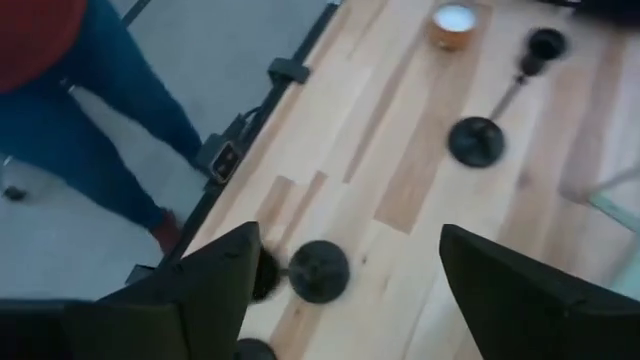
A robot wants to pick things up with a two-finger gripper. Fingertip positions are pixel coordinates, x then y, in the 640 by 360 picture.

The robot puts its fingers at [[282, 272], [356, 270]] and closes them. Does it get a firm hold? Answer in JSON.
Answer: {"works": true}

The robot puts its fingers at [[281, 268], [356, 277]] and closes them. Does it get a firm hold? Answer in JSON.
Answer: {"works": true}

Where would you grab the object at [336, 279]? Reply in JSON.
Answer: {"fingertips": [[283, 265], [355, 277]]}

